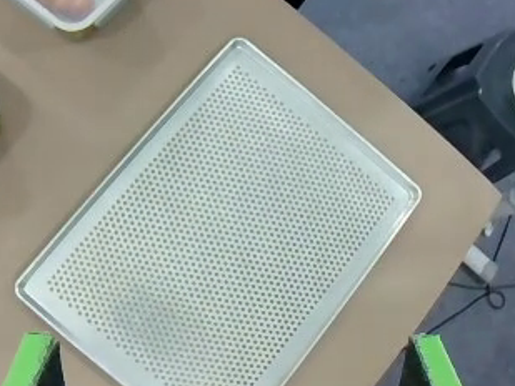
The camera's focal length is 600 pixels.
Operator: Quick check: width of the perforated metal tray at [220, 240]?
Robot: Around 41.2 centimeters, I'd say.
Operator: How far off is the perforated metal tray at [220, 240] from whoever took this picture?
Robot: It's roughly 69.0 centimeters from the lens.
